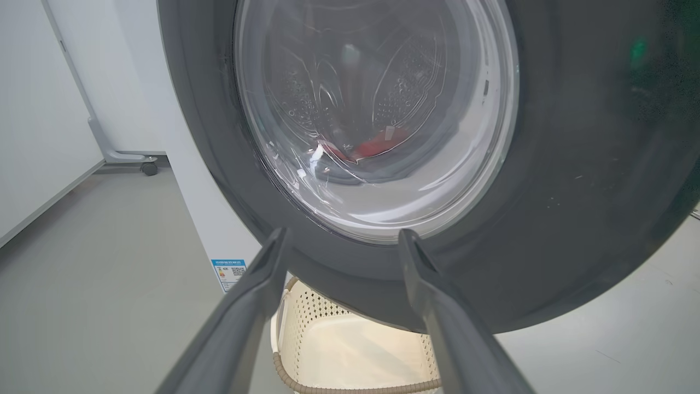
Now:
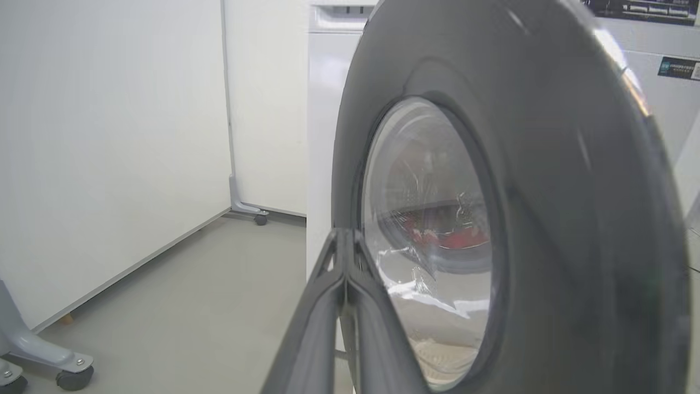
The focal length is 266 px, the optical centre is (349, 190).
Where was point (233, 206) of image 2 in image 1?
[106, 157]
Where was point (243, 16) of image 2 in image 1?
out of view
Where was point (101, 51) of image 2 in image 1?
out of view
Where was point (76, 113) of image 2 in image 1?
out of view
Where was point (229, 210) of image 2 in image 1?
[104, 164]
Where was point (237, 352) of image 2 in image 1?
[137, 327]
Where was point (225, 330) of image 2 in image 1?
[118, 307]
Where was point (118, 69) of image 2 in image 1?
out of view
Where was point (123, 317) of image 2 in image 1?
out of view
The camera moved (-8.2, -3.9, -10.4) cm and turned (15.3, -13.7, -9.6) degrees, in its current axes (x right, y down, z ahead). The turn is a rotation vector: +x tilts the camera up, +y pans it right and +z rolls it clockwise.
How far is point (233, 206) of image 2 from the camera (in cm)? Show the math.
Same point in image 1: (106, 157)
Lens distortion: too large to triangulate
Depth ≈ 122.1 cm
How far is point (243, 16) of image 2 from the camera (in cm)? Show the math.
Same point in image 1: out of view, so can't triangulate
Depth ≈ 94.7 cm
